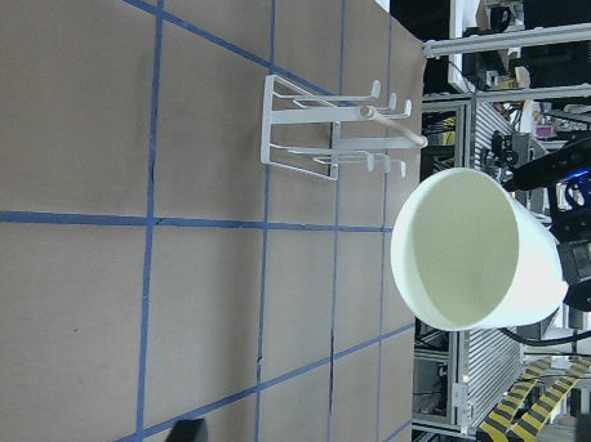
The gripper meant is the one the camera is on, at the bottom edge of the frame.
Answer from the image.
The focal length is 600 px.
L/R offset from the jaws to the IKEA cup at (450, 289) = Right by 5 centimetres
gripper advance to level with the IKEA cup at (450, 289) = 21 centimetres
